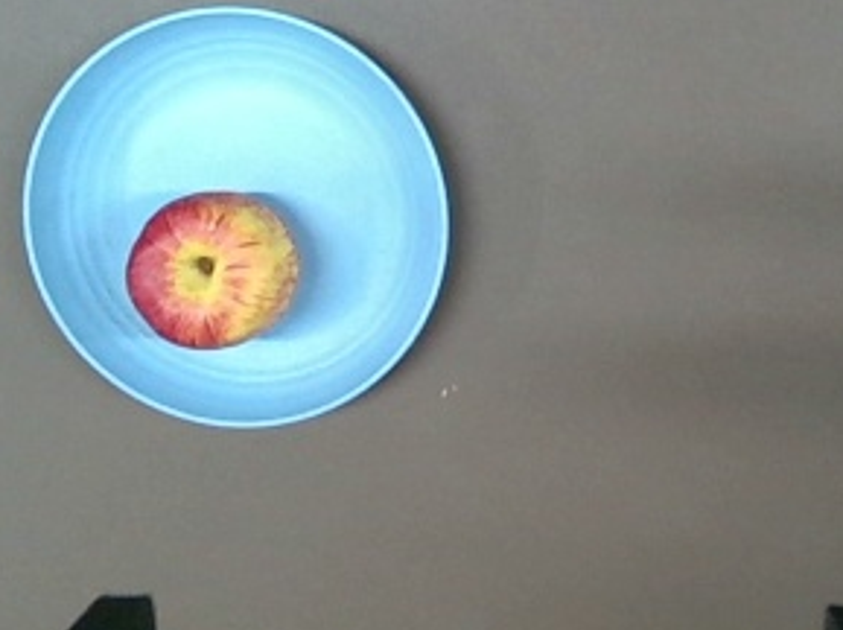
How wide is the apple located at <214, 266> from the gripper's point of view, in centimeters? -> 7.2 centimeters.
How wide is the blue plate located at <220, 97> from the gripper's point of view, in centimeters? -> 19.7 centimeters.
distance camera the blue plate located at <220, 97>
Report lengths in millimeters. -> 537 millimeters.
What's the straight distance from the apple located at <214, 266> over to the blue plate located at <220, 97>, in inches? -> 3.6 inches.
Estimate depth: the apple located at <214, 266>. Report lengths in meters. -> 0.496 meters.
